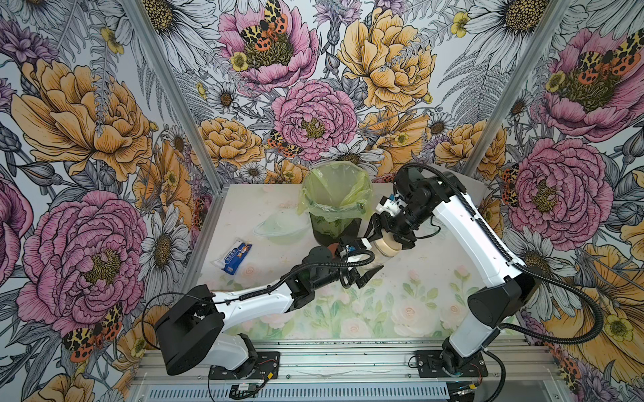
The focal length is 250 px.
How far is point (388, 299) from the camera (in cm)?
88.4
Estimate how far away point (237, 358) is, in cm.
61.1
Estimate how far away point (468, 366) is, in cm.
69.8
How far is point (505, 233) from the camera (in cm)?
97.2
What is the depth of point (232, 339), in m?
0.60
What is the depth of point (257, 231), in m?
1.07
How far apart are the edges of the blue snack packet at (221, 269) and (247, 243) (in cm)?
13.0
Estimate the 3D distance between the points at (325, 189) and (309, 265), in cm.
42.0
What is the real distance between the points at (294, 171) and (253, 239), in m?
0.38
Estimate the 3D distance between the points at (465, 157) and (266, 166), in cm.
92.1
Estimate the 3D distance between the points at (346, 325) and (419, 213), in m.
0.47
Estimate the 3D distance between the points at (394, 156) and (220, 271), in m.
0.86
